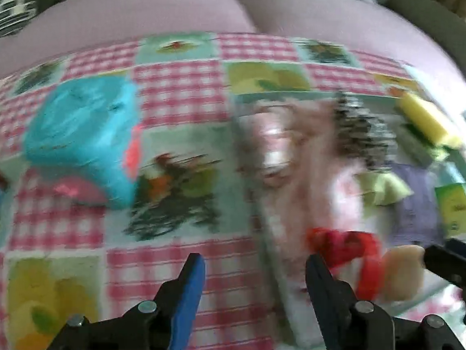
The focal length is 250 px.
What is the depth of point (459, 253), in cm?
13.4
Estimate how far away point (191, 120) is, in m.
0.25
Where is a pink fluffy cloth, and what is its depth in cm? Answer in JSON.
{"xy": [311, 186], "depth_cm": 18.7}
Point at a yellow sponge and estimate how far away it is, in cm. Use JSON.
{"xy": [422, 113], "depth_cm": 22.1}
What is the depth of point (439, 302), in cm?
18.7
